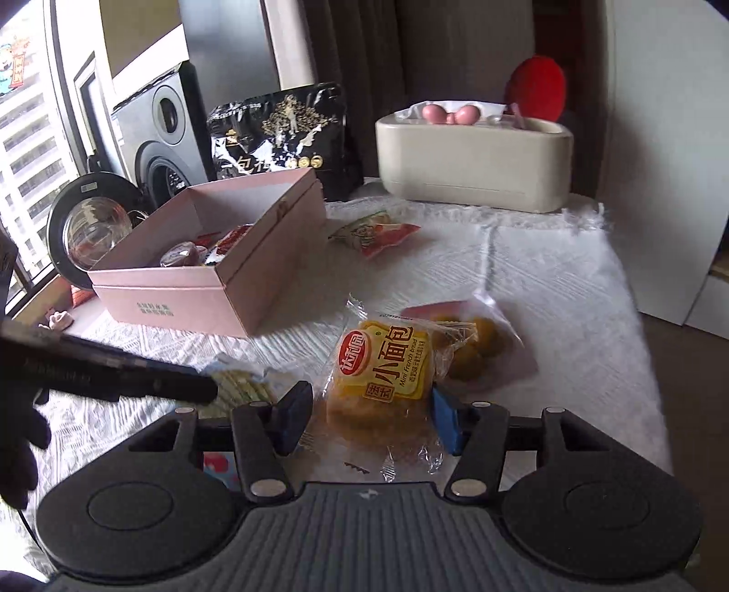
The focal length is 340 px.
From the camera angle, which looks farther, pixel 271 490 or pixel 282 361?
pixel 282 361

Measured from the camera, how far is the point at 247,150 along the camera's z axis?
0.441 metres

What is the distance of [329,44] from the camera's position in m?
0.437

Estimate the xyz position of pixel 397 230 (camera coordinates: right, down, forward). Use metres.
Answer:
(0.028, -0.073, 0.321)

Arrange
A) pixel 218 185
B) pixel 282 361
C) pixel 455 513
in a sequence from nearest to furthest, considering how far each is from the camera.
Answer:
pixel 455 513 < pixel 282 361 < pixel 218 185

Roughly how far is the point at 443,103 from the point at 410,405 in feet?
1.287

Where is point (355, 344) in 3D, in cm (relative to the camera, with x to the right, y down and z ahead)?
(-0.5, 1.5, 13.8)

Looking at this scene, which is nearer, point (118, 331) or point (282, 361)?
point (282, 361)

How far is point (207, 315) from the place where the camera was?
0.247 meters

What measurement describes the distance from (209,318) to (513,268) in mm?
259

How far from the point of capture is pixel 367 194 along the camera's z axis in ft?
1.427

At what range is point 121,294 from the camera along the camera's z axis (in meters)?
0.262

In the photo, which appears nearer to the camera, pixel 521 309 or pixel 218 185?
pixel 521 309

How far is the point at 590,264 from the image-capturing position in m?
0.269

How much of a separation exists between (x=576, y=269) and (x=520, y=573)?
0.295 meters

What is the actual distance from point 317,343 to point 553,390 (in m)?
0.164

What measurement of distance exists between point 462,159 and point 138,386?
1.180 ft

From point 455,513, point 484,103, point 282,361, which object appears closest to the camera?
point 455,513

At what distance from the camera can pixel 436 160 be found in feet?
1.162

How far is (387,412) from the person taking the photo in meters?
0.125

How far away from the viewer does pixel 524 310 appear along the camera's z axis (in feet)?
0.787

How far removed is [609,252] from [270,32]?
591mm

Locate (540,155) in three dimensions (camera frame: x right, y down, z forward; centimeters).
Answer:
(18.3, -16.2, 30.3)
